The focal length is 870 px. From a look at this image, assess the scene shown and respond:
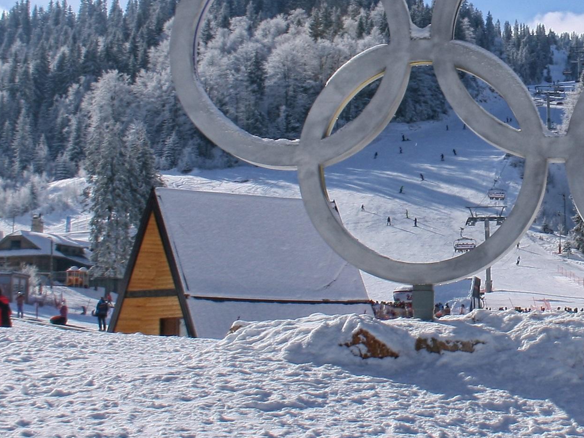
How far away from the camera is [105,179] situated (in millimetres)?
62982

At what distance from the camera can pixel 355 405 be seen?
806 cm

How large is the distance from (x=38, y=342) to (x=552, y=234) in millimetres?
67045

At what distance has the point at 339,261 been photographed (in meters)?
22.5

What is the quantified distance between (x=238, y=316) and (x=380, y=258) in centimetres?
956

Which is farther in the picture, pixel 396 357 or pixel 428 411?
pixel 396 357

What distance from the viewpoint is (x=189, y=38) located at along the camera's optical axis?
12114 millimetres

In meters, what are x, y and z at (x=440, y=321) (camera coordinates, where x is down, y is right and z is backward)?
(1.22, 1.77, -10.16)

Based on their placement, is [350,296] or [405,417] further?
[350,296]

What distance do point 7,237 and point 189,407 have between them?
2870 inches

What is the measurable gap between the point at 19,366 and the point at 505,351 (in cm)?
507

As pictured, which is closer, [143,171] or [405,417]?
[405,417]

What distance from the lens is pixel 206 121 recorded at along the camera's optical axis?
38.7 feet

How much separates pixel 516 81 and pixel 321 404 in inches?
207

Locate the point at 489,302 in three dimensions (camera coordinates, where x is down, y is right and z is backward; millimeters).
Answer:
(4316, 10273, -44116)

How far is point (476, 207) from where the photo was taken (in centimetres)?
7814

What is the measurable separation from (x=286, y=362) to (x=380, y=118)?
3626 mm

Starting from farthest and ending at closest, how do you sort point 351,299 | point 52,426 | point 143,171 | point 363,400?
point 143,171 → point 351,299 → point 363,400 → point 52,426

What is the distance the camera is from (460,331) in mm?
9733

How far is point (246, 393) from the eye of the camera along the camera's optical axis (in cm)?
827

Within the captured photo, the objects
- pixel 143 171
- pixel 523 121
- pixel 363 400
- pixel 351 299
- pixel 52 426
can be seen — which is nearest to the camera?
pixel 52 426

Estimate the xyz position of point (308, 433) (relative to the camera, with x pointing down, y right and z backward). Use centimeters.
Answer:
(178, 14, -717)

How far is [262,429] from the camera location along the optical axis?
7193 millimetres
